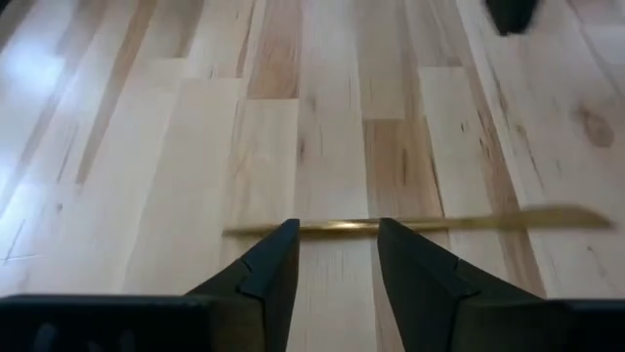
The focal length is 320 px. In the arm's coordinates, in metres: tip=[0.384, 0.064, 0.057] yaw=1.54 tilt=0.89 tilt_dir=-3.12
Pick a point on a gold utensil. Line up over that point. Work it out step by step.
Gold utensil: at (552, 216)
Spot straight below the gripper: (342, 279)
Gap right in the image: about 0.121 m
Gap up in the image: about 0.033 m
Image right, in the arm's axes = (cos(yaw), sin(yaw)) = (cos(1.54), sin(1.54)) = (0.031, 1.000)
Image up, in the arm's axes = (-sin(yaw), cos(yaw)) = (-1.000, 0.031)
Move = gap right * image right + gap up * image up = 0.121 * (0.031, 1.000) + 0.033 * (-1.000, 0.031) = (-0.029, 0.122) m
Goal = tip + move = (0.384, 0.064) + (-0.029, 0.122) = (0.355, 0.186) m
Distance to move = sqrt((-0.029)^2 + 0.122^2) = 0.125 m
Already lined up (within 0.02 m)? 0.125 >= 0.02, so no
